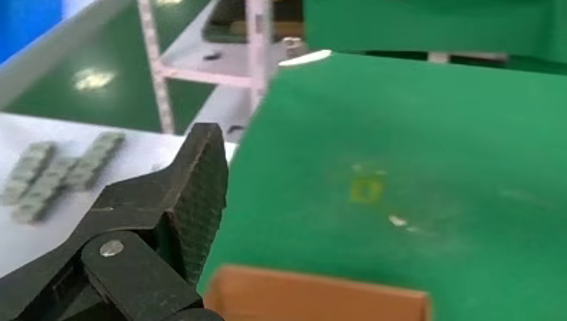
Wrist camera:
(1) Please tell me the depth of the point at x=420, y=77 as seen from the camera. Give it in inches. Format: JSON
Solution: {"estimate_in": 34.6}
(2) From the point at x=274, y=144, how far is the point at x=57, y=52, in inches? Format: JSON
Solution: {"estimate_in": 15.3}
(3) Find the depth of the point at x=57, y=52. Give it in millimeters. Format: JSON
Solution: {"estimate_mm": 405}
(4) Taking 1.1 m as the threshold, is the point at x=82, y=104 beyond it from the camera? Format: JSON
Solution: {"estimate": true}
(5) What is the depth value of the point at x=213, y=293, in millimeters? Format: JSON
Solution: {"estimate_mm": 550}
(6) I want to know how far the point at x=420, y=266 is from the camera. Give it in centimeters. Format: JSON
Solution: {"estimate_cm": 60.8}
